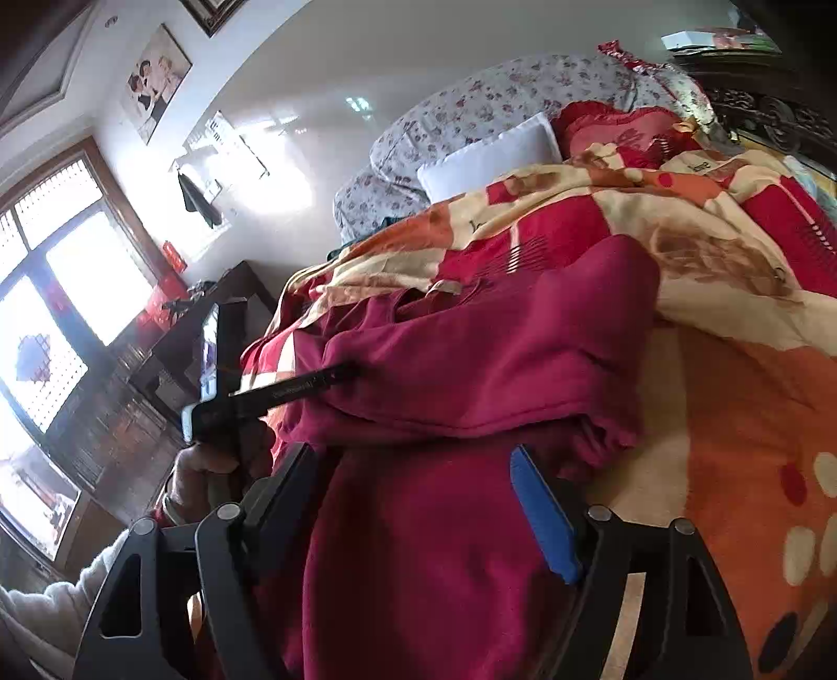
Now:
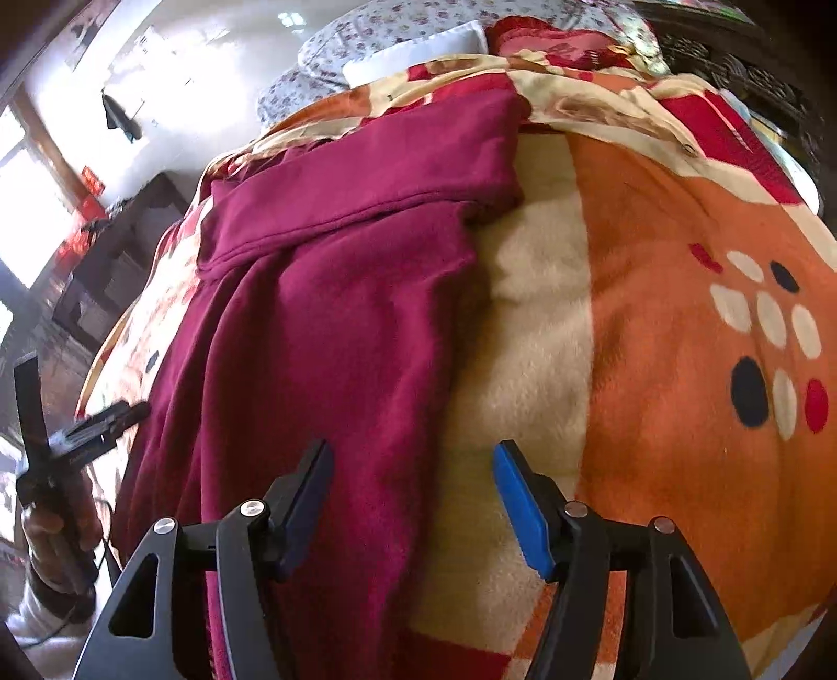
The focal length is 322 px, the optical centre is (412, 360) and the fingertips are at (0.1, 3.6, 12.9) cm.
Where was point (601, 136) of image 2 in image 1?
[715, 325]
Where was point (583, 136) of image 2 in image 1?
[697, 331]
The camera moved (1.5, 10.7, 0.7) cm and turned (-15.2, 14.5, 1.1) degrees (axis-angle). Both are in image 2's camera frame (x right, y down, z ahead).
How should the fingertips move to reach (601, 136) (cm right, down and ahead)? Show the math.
In image 1: (715, 325)
Lens distortion: too large to triangulate
Estimated depth ~ 17.9 cm
Right of the camera ~ 15.3 cm
Down from the camera ~ -18.1 cm
From the fingertips = (right, down, depth) - fingertips = (15.3, -18.1, 17.9) - (0.1, 3.6, 12.9) = (15.2, -21.7, 5.0) cm
Between the fingers? no
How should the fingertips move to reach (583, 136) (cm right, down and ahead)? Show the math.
In image 1: (697, 331)
Lens distortion: too large to triangulate
Estimated depth ~ 18.4 cm
Right of the camera ~ 13.7 cm
Down from the camera ~ -18.0 cm
From the fingertips = (right, down, depth) - fingertips = (13.7, -18.0, 18.4) - (0.1, 3.6, 12.9) = (13.6, -21.6, 5.5) cm
Between the fingers? no
